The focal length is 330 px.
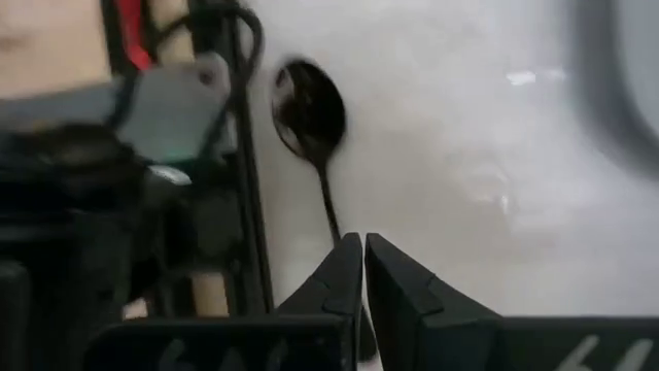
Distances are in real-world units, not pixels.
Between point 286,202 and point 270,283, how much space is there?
0.055 meters

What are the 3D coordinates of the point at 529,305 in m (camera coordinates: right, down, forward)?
(0.124, 0.073, 0.208)

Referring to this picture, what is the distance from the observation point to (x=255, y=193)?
0.207 meters

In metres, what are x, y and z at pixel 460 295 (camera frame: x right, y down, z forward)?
(0.026, 0.021, 0.066)

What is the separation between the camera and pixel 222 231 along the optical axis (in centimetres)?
16.5

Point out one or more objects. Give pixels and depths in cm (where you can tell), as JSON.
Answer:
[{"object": "dark frame rail", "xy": [247, 206]}, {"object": "dark spoon", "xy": [312, 123], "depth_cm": 20.7}]

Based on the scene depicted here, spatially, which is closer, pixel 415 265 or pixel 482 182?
pixel 415 265

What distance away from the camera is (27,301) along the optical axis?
0.061 meters

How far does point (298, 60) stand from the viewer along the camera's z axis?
0.204m

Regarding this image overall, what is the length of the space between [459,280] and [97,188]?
196 millimetres

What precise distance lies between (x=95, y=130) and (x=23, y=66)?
0.154 meters

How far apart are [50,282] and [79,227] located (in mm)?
12

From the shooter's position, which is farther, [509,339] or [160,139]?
[160,139]

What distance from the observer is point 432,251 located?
0.210 metres

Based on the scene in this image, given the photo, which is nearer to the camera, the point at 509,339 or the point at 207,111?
the point at 509,339

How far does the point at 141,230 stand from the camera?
121 millimetres

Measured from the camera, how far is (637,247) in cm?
19.9

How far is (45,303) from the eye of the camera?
6.7 centimetres
